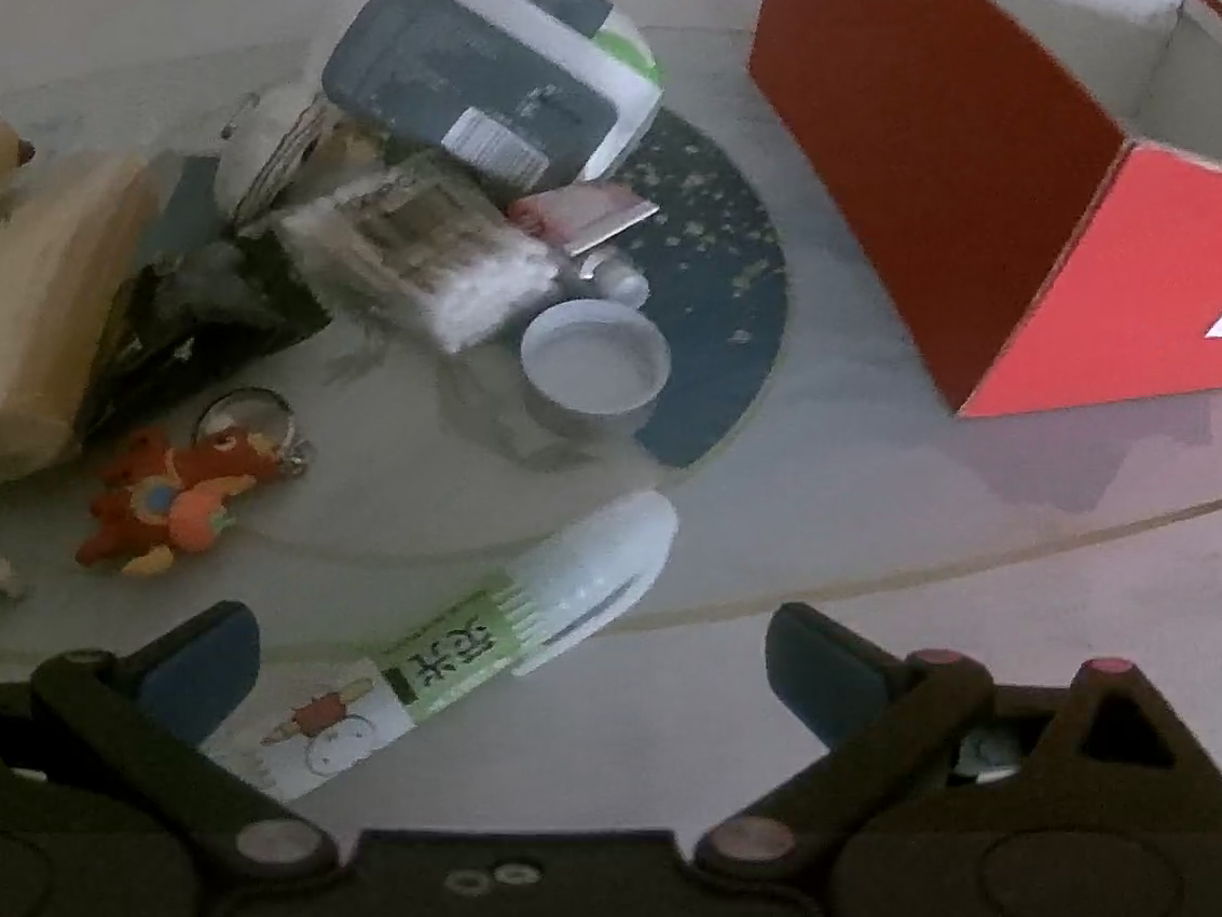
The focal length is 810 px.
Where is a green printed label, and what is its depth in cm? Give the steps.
Pixel: (467, 641)
Edges: (396, 691), (511, 616)
Size in the image = √((511 − 396)² + (691 − 616)²) = 137 px
Physical size ≈ 2.8 cm
Distance from the camera = focal length × physical size ÷ size in the image = 810 × 2.8 ÷ 137 = 16.6 cm
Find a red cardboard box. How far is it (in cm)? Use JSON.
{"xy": [1054, 257], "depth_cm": 16.9}
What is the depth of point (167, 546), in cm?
18.1
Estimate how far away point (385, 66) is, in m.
0.243
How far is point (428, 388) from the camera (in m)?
0.223
